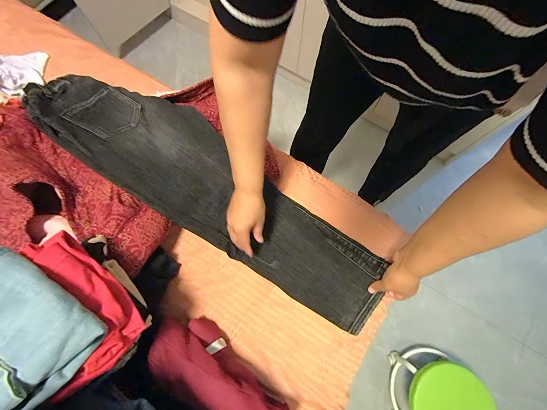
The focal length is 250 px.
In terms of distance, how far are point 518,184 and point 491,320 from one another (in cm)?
118.2

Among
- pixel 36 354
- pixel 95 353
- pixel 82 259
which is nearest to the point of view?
pixel 36 354

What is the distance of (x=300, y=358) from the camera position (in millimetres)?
513

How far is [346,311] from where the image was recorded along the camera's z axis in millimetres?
511

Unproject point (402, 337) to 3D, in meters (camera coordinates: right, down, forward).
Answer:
(0.522, 0.534, 1.012)

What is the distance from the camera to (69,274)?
1.143ft

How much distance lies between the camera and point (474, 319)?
106.9cm

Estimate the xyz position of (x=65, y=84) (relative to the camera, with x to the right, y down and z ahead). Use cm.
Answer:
(-51.5, -29.8, 61.9)

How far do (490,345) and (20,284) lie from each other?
1447 millimetres

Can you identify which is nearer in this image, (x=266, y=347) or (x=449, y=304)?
(x=266, y=347)

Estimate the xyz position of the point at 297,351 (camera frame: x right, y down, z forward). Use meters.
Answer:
(0.050, 0.303, 0.518)

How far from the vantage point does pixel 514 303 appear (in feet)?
3.646

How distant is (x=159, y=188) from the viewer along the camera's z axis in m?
0.522

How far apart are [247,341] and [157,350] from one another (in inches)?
6.83

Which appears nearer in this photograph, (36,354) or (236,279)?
(36,354)

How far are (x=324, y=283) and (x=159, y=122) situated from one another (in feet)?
1.682

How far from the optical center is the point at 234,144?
386 millimetres

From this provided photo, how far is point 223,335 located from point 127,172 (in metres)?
0.398

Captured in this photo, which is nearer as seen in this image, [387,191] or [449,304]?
[387,191]

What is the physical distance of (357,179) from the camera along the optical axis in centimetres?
111.9

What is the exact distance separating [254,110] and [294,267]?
34.4 centimetres

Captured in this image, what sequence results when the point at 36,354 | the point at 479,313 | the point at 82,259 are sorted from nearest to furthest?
the point at 36,354 → the point at 82,259 → the point at 479,313

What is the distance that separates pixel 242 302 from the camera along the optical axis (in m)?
0.549
